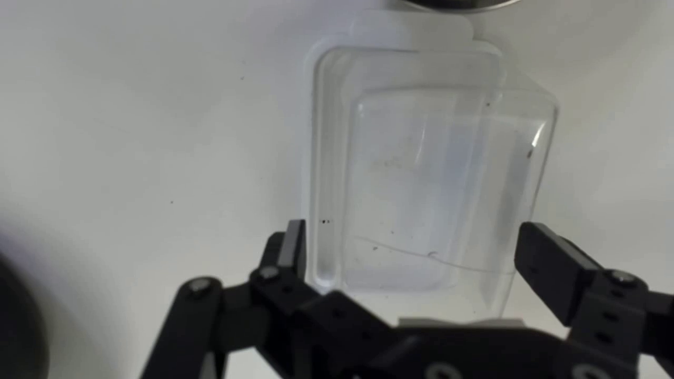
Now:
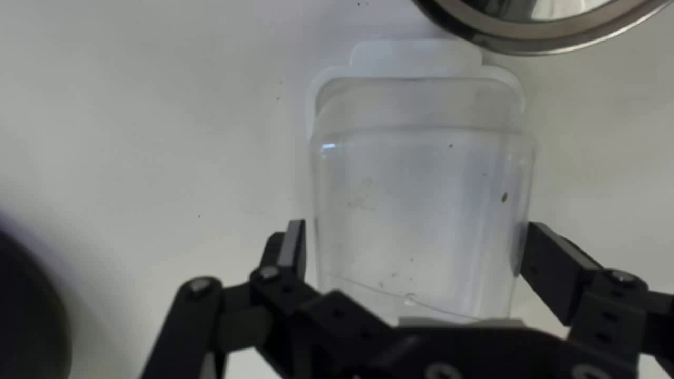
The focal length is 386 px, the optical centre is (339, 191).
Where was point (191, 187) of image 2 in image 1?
[165, 176]
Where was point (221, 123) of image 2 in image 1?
[191, 108]
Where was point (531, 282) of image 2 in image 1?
on the gripper
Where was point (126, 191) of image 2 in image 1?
[99, 184]
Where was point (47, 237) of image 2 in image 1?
[18, 237]
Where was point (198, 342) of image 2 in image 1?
on the gripper
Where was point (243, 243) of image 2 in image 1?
[220, 229]
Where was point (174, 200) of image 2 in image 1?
[148, 190]
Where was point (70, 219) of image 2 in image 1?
[41, 217]
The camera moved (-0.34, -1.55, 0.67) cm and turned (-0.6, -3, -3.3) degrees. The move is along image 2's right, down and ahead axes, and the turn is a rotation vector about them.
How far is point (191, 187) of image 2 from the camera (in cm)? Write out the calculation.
Match in image 1: (165, 176)
Lens distortion: small
Without the rotation = (165, 176) rotated by (0.6, 3, 3.3) degrees = (190, 163)
Shift in y = 163 - 187 = -24 px
Pixels from centre = 163 - 191 = -28 px
Depth = (focal length * move down - pixels from centre * move ahead) / shift = (386 * (-1.55) - (-28) * 0.67) / (-24) = (-598.3 - (-18.76)) / (-24) = -579.54 / (-24) = 24.1 cm
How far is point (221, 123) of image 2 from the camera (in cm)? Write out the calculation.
Match in image 1: (191, 108)
Lens distortion: small
Without the rotation = (191, 108) rotated by (0.6, 3, 3.3) degrees = (218, 98)
Shift in y = 98 - 123 = -25 px
Pixels from centre = 98 - 191 = -93 px
Depth = (focal length * move down - pixels from centre * move ahead) / shift = (386 * (-1.55) - (-93) * 0.67) / (-25) = (-598.3 - (-62.31)) / (-25) = -535.99 / (-25) = 21.4 cm
